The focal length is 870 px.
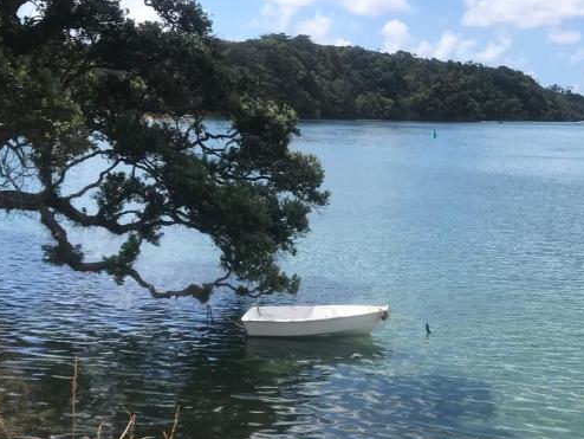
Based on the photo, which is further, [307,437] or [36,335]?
[36,335]

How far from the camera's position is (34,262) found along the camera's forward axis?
3670cm

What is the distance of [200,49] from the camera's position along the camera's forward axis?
24184 mm

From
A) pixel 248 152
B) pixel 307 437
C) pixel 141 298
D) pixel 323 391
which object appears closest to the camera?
pixel 307 437

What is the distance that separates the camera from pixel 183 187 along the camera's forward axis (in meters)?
22.9

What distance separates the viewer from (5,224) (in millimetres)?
46572

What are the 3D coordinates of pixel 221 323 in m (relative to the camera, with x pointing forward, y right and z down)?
(28.20, -2.21, 3.34)

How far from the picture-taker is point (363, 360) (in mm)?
24087

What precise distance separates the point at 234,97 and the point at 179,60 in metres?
1.77

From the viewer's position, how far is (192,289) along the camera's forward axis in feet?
78.0

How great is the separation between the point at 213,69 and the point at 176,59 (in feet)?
3.18

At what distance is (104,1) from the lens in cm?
2434

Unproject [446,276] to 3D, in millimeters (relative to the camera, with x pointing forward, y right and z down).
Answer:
(36084, 6448, 2362)

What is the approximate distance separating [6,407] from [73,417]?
324cm

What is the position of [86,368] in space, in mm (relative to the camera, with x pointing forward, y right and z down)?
(22485, -5080, 3758)

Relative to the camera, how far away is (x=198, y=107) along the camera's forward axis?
2527cm

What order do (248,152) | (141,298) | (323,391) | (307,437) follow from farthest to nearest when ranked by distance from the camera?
(141,298) → (248,152) → (323,391) → (307,437)

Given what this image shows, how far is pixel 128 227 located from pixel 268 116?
4961mm

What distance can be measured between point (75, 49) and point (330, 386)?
11.3 m

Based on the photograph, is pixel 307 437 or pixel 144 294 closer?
pixel 307 437

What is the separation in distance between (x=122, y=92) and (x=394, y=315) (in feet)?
36.6

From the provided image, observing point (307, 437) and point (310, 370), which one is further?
point (310, 370)

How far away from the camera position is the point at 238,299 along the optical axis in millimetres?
31693
